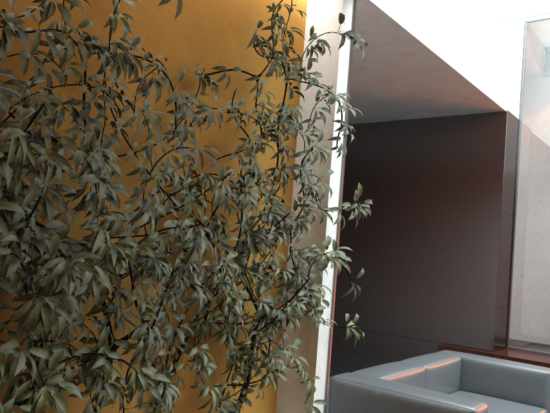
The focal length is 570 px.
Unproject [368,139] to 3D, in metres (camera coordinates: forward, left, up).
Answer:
(6.77, -1.09, 0.78)

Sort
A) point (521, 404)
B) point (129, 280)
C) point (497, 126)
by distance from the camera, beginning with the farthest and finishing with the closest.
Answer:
point (497, 126) → point (521, 404) → point (129, 280)

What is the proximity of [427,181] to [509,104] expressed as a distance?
1.11 m

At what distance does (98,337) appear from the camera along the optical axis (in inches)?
91.5

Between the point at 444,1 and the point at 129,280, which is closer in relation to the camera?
the point at 129,280

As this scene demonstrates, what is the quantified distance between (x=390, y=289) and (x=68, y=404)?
4678mm

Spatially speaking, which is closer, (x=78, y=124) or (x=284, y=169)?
(x=78, y=124)

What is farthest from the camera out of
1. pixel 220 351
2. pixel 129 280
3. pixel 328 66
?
pixel 328 66

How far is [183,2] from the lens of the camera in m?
2.68

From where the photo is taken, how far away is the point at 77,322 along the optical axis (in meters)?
1.90

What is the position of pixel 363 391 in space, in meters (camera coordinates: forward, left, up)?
(3.48, -0.54, -1.13)

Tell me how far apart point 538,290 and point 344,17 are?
163 inches

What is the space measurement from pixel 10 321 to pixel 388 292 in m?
5.32

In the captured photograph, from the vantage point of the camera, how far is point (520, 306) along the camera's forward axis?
19.8ft

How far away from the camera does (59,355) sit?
64.3 inches

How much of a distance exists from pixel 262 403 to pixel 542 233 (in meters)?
4.05

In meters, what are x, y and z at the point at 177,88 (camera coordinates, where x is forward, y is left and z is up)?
(2.66, 0.45, 0.54)

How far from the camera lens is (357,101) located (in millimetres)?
5909

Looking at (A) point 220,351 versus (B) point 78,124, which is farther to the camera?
(A) point 220,351

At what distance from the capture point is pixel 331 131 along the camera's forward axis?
328 centimetres

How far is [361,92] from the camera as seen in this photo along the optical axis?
5.58 metres

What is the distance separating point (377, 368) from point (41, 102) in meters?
2.94

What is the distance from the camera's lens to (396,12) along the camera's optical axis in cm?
387
